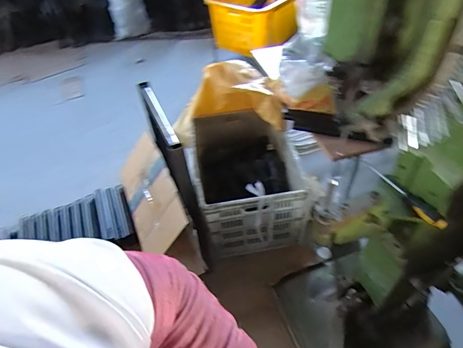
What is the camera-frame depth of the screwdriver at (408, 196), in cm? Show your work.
Opposite edges: (362, 161), (447, 225)
Real span across the view: about 25.6 cm
Span in the image = sqrt((447 - 362)^2 + (225 - 161)^2) = 106 px
Focal length: about 320 px
Distance = focal length * real span / span in the image = 320 * 25.6 / 106 = 77.3 cm
